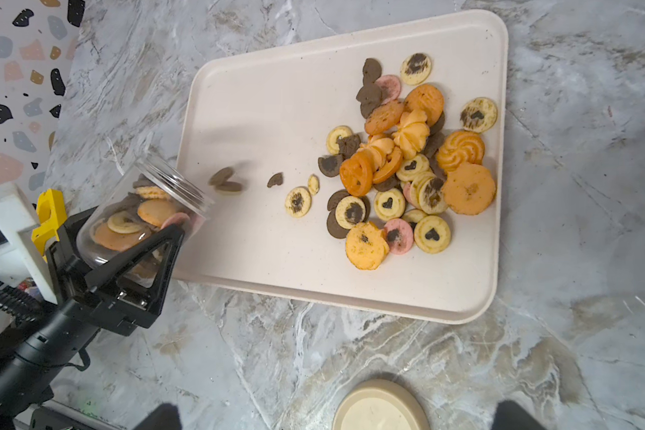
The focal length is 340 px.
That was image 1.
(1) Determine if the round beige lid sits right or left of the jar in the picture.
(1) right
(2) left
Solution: 1
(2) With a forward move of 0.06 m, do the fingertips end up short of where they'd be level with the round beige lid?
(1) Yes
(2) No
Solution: 1
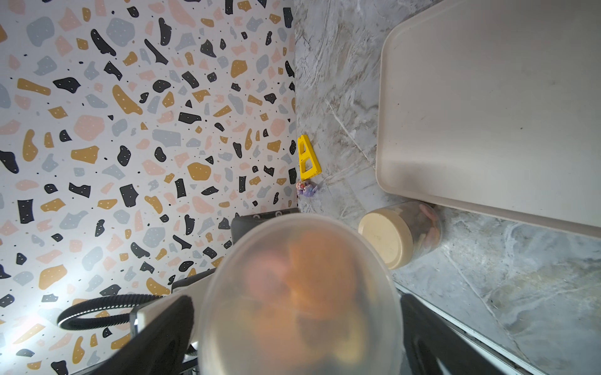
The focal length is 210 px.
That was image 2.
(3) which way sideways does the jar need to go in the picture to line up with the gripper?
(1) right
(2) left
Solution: 2
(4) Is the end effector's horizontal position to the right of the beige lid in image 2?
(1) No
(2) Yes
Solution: 1
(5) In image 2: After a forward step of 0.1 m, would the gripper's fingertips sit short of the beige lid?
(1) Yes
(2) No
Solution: 1
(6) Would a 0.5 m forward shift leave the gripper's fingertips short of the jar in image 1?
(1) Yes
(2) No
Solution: 2
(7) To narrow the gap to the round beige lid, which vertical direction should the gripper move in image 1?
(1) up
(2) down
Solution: 2
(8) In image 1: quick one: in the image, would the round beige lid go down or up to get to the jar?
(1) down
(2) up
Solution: 2
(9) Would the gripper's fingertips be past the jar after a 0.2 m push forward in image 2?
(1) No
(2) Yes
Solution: 2
